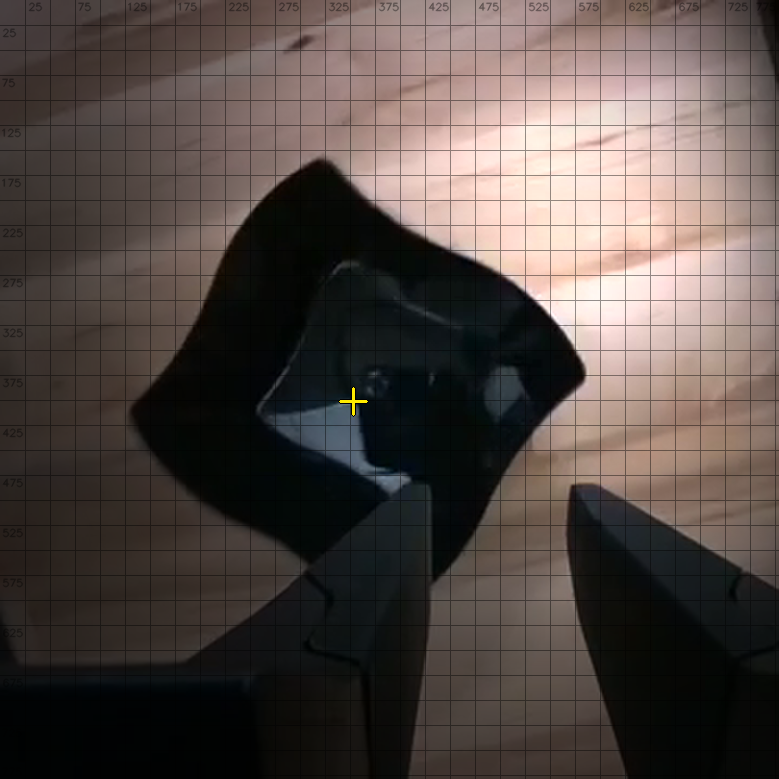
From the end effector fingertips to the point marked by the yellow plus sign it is 105mm.
